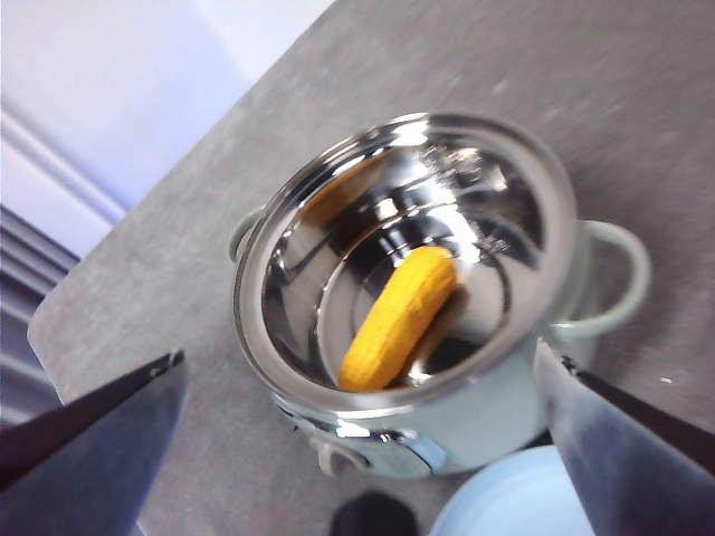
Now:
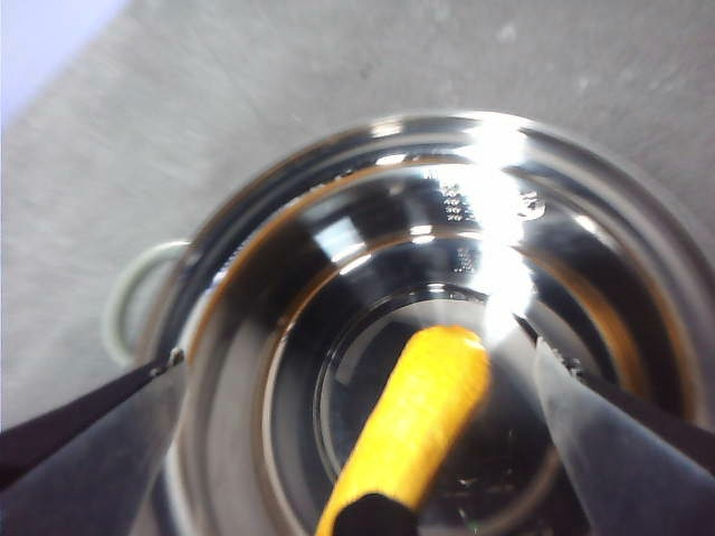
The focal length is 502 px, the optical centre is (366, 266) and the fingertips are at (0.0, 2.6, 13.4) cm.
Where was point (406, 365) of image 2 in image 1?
[400, 268]
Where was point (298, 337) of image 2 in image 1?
[350, 265]
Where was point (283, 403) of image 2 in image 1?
[337, 303]
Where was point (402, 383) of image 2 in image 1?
[398, 277]
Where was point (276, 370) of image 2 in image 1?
[334, 279]
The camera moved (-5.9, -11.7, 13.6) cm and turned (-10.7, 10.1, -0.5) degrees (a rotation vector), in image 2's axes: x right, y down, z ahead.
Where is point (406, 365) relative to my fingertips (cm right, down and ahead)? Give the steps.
Match in image 1: (400, 268)
Lens distortion: small
With the camera's turn undone = (400, 268) rotated by (10.7, -10.1, 0.5) degrees = (311, 173)
Shift in y = 173 − 365 = -192 px
Pixels from centre = 173 − 266 = -93 px
Depth = (focal length × move down − pixels from centre × move ahead) / shift = (502 × (-11.7) − (-93) × 13.6) / (-192) = (-5873.4 − (-1264.8)) / (-192) = -4608.6 / (-192) = 24.0 cm
Right of the camera = (x − centre x) × depth / focal length = (406 − 366) × 24.0 / 502 = 1.9 cm
Down from the camera = (y − centre y) × depth / focal length = (365 − 266) × 24.0 / 502 = 4.7 cm
From the fingertips = (right, down, depth) − fingertips = (1.9, 4.7, 24.0) − (0.0, 2.6, 13.4) = (1.9, 2.1, 10.6) cm
Is that point where the fingertips would close? no
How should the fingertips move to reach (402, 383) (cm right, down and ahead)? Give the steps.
Match in image 1: (398, 277)
Lens distortion: small
With the camera's turn undone = (398, 277) rotated by (10.7, -10.1, 0.5) degrees = (309, 182)
Shift in y = 182 − 383 = -201 px
Pixels from centre = 182 − 266 = -84 px
Depth = (focal length × move down − pixels from centre × move ahead) / shift = (502 × (-11.7) − (-84) × 13.6) / (-201) = (-5873.4 − (-1142.4)) / (-201) = -4731 / (-201) = 23.5 cm
Right of the camera = (x − centre x) × depth / focal length = (402 − 366) × 23.5 / 502 = 1.7 cm
Down from the camera = (y − centre y) × depth / focal length = (383 − 266) × 23.5 / 502 = 5.5 cm
From the fingertips = (right, down, depth) − fingertips = (1.7, 5.5, 23.5) − (0.0, 2.6, 13.4) = (1.7, 2.9, 10.1) cm
Is that point where the fingertips would close? no
